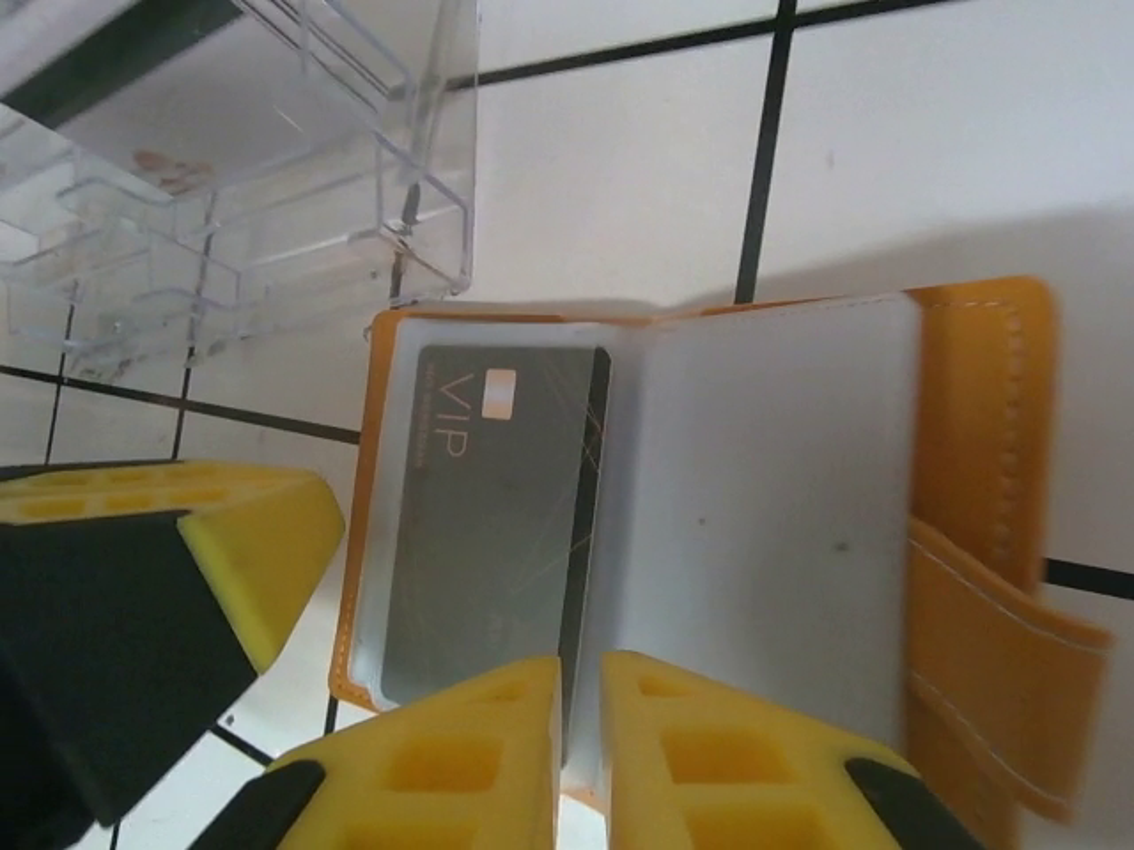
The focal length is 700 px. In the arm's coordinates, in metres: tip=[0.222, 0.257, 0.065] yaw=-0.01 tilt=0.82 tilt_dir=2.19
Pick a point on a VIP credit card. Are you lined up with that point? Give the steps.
VIP credit card: pixel (505, 432)
Where the gripper would land if it went straight down: (683, 656)
Offset right in the image ~ -0.043 m
Offset up in the image ~ 0.046 m
Image right, in the arm's axes = (cos(yaw), sin(yaw)) = (cos(-0.01), sin(-0.01)) = (1.000, -0.010)
Image up, in the arm's axes = (-sin(yaw), cos(yaw)) = (0.010, 1.000)
Move = offset right * image right + offset up * image up = -0.043 * (1.000, -0.010) + 0.046 * (0.010, 1.000) = (-0.043, 0.046) m
Target = tip + move = (0.222, 0.257) + (-0.043, 0.046) = (0.179, 0.303) m
Length of the move = sqrt((-0.043)**2 + 0.046**2) = 0.063 m
Lined up (within 0.02 m)? 0.063 >= 0.02, so no
